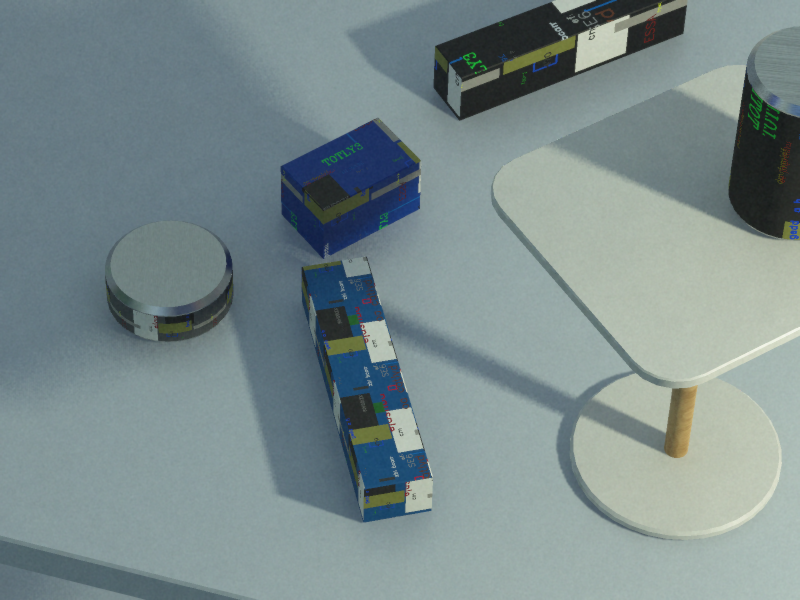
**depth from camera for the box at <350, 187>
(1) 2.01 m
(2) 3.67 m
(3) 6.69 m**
1

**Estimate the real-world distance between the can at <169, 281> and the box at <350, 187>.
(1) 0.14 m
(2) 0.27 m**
1

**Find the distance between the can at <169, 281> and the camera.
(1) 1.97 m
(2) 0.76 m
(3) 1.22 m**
1

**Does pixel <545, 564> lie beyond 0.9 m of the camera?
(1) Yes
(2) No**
1

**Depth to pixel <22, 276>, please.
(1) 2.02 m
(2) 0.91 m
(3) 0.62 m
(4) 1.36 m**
1

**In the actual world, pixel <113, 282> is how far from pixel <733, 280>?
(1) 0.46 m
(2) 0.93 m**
1

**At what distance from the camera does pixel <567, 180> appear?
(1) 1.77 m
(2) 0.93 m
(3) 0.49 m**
1

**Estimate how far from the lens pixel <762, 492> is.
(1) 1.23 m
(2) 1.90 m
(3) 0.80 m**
2

